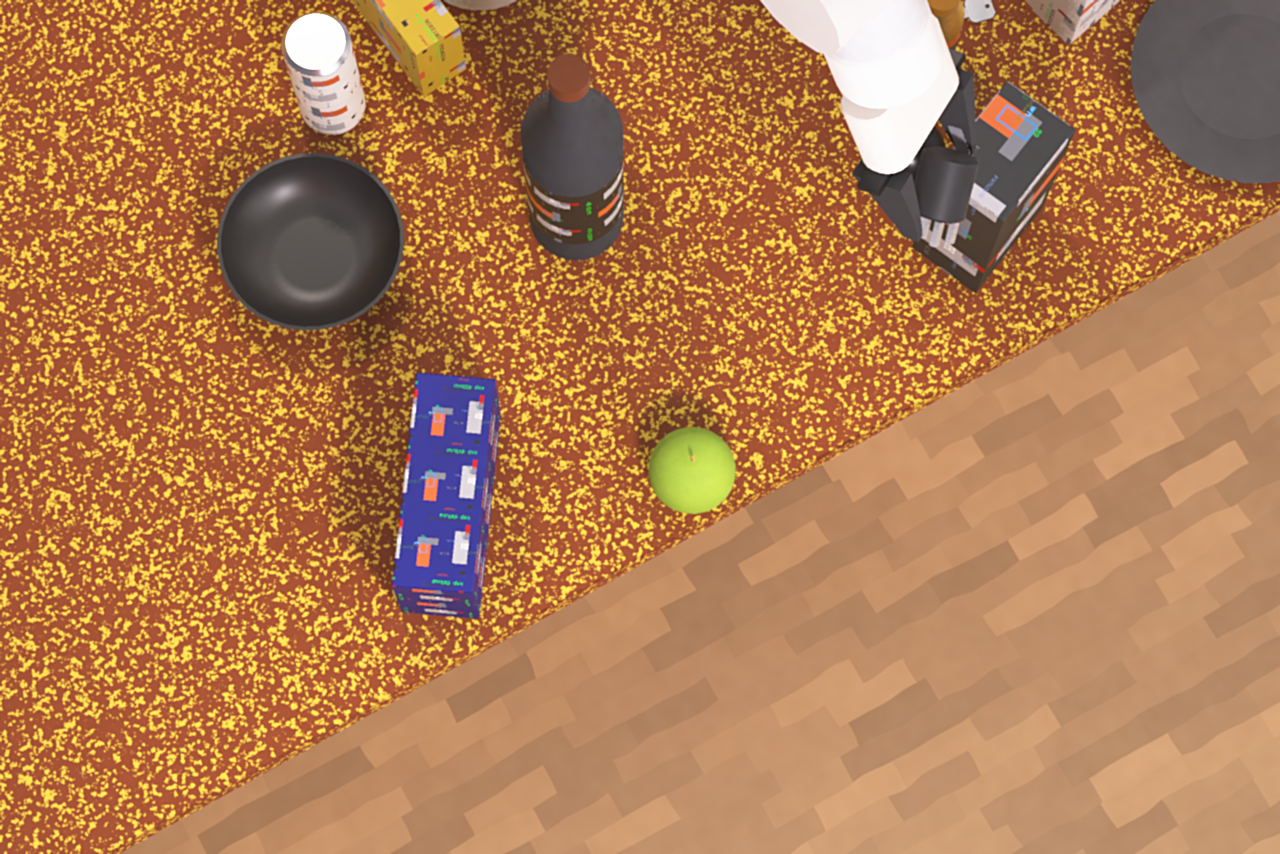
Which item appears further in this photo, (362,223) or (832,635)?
(832,635)

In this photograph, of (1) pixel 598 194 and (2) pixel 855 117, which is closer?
(2) pixel 855 117

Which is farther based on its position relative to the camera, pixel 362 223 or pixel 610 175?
pixel 362 223

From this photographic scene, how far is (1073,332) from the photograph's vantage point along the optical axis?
2989mm

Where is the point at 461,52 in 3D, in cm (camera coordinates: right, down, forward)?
(-14.3, -30.0, 227.0)

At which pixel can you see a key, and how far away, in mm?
(978, 10), 2319 mm

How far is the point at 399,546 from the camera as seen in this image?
2.102m

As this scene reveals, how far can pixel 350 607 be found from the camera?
2.192 metres

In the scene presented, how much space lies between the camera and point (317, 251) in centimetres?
226.2

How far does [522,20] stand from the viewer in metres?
2.319

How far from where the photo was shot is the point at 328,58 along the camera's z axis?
85.26 inches

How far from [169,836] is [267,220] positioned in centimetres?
83.9

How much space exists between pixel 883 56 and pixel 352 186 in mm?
663

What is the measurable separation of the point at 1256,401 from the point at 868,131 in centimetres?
131.0

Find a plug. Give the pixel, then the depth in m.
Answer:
(944, 190), 1.881 m

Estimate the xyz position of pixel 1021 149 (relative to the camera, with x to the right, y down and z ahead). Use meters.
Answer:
(0.283, -0.206, 2.103)

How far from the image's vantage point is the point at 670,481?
216.2cm

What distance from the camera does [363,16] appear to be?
2318 millimetres

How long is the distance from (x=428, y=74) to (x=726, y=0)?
0.841ft
